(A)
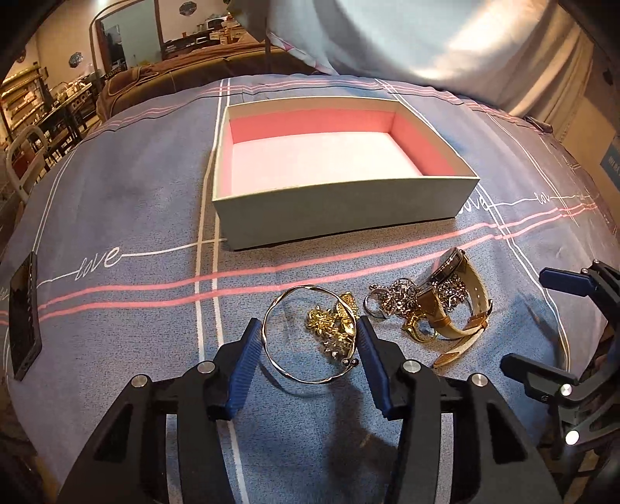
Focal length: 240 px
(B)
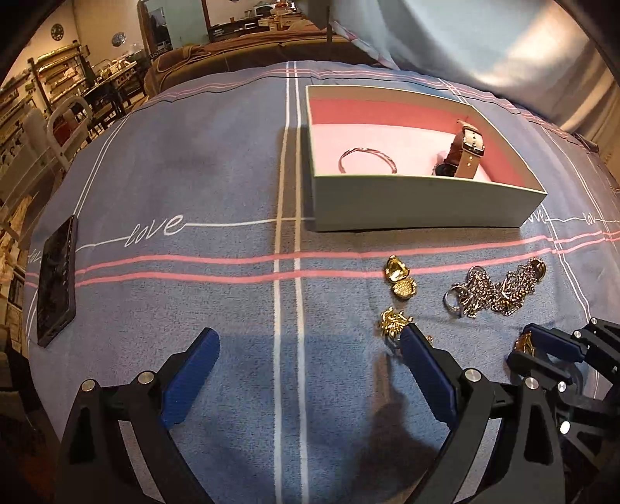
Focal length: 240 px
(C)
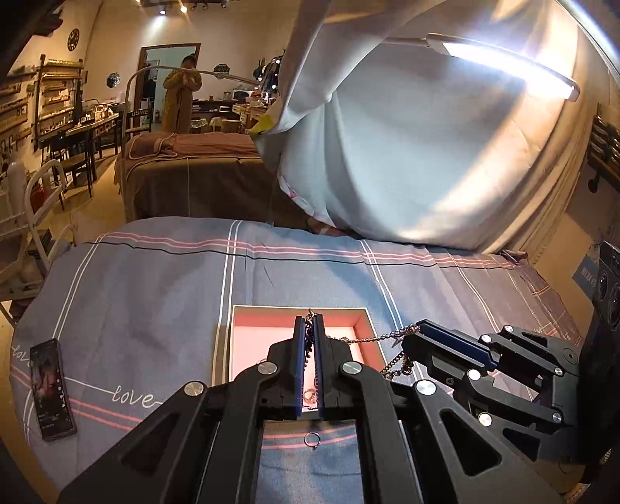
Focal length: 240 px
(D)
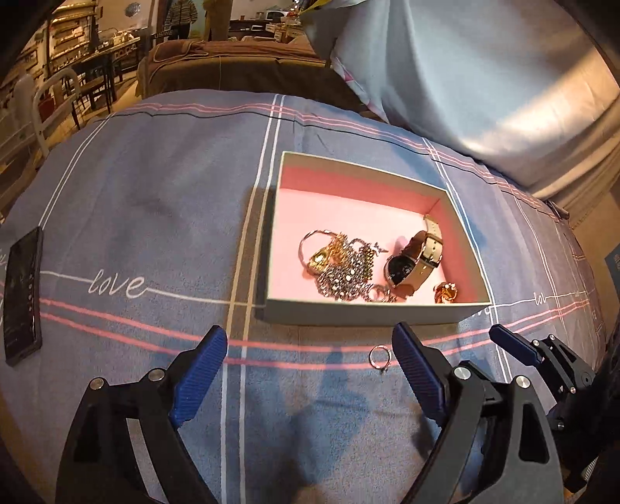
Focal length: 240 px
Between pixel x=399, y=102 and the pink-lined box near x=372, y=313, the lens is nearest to the pink-lined box near x=372, y=313.
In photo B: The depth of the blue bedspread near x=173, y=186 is 191 millimeters.
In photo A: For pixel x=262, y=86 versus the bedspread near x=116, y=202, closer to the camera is the bedspread near x=116, y=202.
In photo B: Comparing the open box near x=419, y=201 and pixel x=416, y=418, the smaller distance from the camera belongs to pixel x=416, y=418.
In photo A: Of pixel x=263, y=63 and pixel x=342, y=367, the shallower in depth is pixel x=342, y=367.
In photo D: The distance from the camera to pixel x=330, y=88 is 864 millimeters.
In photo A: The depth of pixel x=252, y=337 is 102 millimeters.
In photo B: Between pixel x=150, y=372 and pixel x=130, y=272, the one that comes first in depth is pixel x=150, y=372.
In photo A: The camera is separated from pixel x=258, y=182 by 199 millimeters.
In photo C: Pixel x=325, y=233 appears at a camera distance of 705 millimeters.
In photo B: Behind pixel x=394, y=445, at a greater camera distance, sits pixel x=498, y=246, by 61 millimeters.
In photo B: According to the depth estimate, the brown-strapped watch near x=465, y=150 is 139 millimeters from the camera.
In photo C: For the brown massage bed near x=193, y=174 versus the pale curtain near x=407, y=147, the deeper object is the brown massage bed.
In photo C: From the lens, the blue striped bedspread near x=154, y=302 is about 314 millimeters away.
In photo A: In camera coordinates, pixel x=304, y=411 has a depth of 111 millimeters.
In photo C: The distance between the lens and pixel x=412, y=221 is 578 millimeters.
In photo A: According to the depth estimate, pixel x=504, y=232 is 205 millimeters from the camera.
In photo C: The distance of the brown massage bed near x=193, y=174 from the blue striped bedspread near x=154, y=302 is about 834 millimeters.
